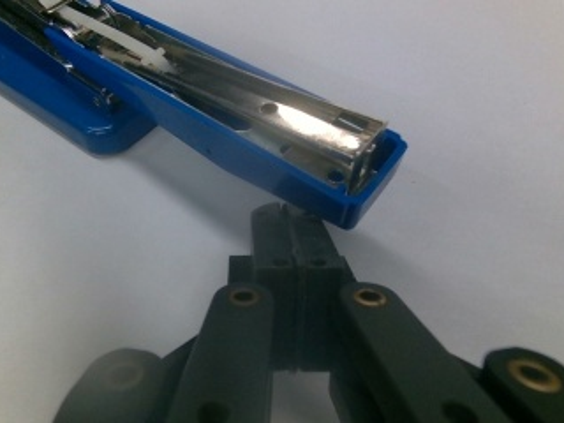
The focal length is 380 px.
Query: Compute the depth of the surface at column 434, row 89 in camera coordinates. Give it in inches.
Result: It's about 6.3 in away.
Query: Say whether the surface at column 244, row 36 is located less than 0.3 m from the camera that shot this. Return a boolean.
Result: true
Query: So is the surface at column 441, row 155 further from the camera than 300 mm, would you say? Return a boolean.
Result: false
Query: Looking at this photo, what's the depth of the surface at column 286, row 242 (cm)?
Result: I'd say 8.4 cm.
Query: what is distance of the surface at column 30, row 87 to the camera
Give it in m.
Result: Close to 0.132 m.
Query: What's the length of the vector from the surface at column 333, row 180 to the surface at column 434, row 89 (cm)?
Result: They're about 9.7 cm apart.
